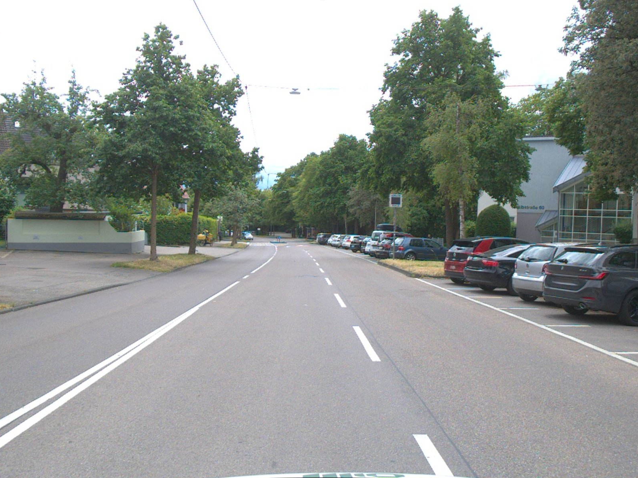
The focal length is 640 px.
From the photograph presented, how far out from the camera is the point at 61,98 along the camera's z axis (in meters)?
37.0

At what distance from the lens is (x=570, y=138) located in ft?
103

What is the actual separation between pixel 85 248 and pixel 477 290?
1014 inches

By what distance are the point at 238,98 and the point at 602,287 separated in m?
28.9

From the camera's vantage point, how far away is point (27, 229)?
35.6 meters

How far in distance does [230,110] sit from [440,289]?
21.9 m

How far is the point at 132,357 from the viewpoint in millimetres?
8069

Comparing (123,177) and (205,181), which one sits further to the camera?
(205,181)

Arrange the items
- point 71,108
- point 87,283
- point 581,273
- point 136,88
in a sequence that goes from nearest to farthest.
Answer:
1. point 581,273
2. point 87,283
3. point 136,88
4. point 71,108

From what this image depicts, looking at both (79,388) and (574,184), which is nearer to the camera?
(79,388)

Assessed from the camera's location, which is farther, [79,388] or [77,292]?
[77,292]

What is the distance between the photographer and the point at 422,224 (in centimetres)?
7856

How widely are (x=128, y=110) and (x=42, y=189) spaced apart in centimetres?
1114

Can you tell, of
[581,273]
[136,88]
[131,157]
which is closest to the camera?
[581,273]

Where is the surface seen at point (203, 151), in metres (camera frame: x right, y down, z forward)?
(-4.89, -3.53, 27.19)

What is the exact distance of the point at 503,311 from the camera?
13.3m

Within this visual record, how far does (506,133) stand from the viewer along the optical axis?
118ft

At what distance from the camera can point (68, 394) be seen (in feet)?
20.5

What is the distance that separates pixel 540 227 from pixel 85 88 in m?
34.1

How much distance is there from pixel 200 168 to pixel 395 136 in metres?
11.5

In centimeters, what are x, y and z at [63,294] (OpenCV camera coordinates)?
(-621, 129, 1569)

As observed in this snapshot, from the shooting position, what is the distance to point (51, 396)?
6.17 meters

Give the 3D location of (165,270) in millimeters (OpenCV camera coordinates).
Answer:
(-6154, 1195, 25859)
